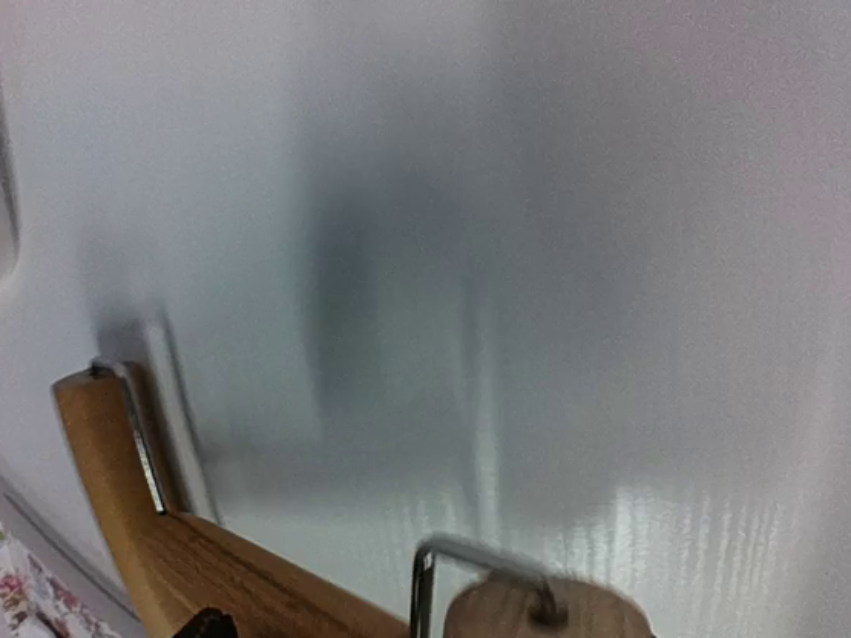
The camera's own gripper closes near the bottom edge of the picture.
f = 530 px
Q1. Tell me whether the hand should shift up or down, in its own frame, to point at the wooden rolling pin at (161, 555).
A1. Down.

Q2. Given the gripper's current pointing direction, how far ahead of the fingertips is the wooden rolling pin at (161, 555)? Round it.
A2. 4 centimeters.

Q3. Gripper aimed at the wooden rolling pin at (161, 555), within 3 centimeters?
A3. No.

